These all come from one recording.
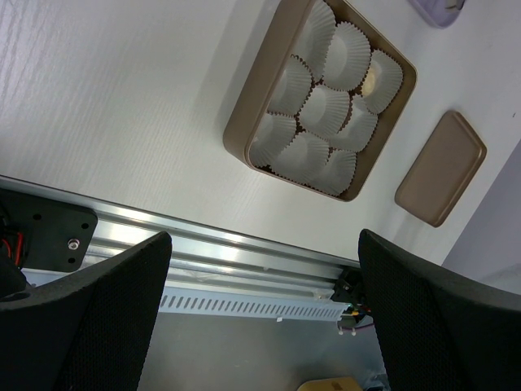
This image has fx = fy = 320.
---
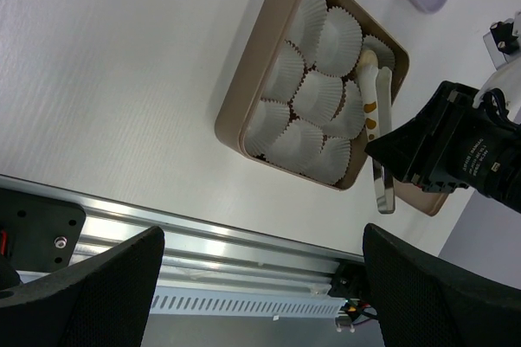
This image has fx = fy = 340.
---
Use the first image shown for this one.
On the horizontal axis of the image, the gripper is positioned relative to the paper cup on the left.
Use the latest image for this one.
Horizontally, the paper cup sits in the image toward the right.
